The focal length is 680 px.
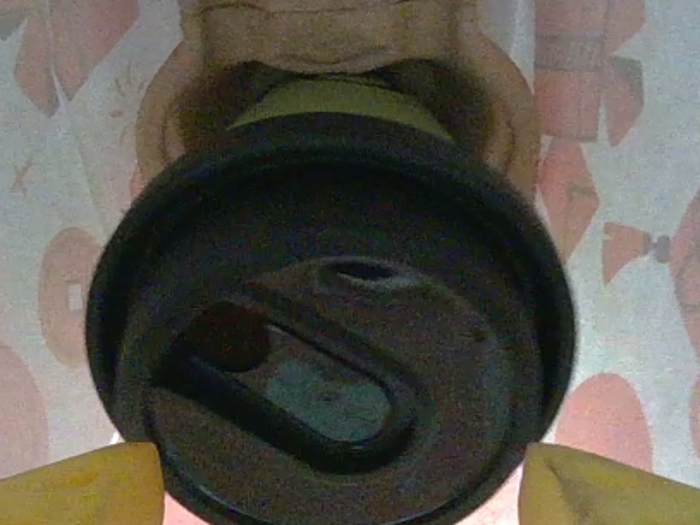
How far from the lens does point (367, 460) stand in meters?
0.120

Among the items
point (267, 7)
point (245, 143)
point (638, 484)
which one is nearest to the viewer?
point (638, 484)

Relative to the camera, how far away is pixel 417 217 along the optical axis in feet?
0.330

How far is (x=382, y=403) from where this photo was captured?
11.3cm

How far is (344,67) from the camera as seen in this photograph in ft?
0.540

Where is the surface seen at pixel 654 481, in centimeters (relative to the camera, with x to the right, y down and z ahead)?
(3.6, 2.6, 8.1)

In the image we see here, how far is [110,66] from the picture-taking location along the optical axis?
0.177m

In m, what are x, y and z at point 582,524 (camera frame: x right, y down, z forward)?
(0.025, 0.028, 0.075)

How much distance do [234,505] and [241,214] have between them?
0.059 meters

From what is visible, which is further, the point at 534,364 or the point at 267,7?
the point at 267,7

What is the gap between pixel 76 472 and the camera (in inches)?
3.20

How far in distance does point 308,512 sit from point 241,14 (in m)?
0.112

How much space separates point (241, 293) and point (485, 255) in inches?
1.46

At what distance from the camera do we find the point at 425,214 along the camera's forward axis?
101 millimetres

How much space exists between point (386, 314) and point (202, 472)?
0.049 meters

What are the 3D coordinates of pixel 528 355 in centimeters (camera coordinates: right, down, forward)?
(2.8, 1.4, 10.6)

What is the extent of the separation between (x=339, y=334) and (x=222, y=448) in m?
0.034

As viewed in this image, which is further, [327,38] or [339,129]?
[327,38]

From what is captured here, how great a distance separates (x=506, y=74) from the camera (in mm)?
171

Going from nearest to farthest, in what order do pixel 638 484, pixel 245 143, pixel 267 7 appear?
pixel 638 484, pixel 245 143, pixel 267 7

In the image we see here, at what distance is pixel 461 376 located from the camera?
0.108m

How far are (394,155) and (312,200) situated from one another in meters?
0.014

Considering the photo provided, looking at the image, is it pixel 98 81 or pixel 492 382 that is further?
pixel 98 81
